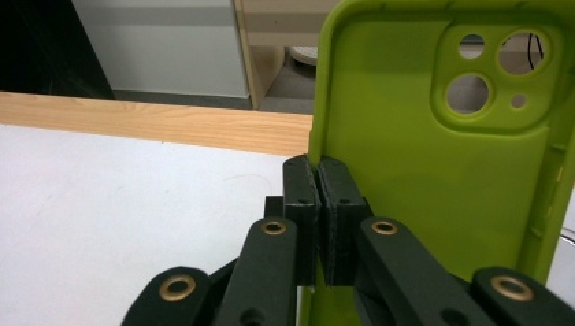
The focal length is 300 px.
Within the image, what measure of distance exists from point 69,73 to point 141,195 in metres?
1.374

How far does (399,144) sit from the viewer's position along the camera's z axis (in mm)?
103

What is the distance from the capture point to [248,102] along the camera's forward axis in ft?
4.865

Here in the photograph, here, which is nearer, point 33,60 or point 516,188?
point 516,188

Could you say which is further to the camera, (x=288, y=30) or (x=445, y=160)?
(x=288, y=30)

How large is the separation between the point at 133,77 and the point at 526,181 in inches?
68.49

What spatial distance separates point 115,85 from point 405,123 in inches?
72.08

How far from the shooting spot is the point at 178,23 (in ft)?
4.218

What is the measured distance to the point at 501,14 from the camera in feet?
0.303

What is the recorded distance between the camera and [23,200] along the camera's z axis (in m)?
0.233

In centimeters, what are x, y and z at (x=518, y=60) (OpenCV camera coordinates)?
(83.5, -36.9, 106.9)

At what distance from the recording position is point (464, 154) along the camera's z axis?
0.102 metres

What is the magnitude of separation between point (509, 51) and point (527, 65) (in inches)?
3.31

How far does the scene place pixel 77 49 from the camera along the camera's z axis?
1199 millimetres

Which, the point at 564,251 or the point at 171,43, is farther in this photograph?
the point at 171,43

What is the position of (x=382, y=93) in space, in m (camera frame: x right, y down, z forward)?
(0.032, -0.023, 0.099)

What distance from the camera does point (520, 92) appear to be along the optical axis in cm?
9.6

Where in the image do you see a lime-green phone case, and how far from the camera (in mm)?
(436, 169), 105 mm
